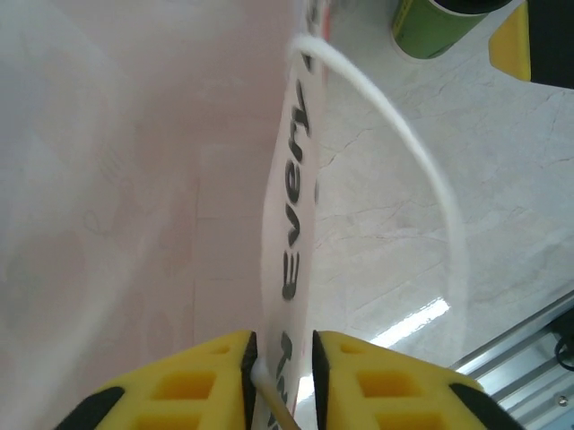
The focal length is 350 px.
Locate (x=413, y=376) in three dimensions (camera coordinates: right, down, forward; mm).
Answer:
(25, 31, 67)

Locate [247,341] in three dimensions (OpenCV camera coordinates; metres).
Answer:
(-0.008, 0.029, 0.082)

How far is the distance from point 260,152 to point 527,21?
0.797 ft

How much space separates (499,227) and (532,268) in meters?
0.052

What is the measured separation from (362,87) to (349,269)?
7.43 inches

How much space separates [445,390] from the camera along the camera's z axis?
2.39 inches

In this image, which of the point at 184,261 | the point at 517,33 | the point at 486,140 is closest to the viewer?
the point at 517,33

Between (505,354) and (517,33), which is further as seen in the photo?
(505,354)

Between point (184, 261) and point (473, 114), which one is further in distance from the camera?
point (473, 114)

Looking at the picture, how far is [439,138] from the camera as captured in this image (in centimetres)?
36.3

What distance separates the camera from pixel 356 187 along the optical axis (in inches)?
14.09

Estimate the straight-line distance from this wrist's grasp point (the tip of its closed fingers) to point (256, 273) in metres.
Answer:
0.259

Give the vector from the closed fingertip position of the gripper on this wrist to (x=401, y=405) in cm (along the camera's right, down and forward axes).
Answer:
(1.9, -0.4, -3.6)

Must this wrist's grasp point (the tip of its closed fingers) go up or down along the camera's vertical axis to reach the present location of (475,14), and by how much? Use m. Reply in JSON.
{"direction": "up", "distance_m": 0.189}

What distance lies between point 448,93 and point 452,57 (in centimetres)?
4.0

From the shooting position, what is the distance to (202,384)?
6.9cm

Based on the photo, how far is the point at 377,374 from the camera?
0.069 metres

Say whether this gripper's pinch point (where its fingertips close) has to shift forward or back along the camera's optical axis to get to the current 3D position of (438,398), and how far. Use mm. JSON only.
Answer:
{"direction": "back", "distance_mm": 34}

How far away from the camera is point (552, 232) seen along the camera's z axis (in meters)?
0.357

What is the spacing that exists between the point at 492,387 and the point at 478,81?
1.023 feet

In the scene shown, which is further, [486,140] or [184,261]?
[486,140]

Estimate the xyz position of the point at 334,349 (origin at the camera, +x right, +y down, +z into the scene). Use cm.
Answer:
(1.1, 2.9, 7.7)

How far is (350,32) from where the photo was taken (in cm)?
37.0

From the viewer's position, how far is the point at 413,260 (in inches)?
13.90

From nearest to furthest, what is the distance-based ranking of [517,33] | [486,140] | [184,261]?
[517,33] < [184,261] < [486,140]

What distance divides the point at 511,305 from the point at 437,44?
0.266 metres

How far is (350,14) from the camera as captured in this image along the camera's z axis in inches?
14.64
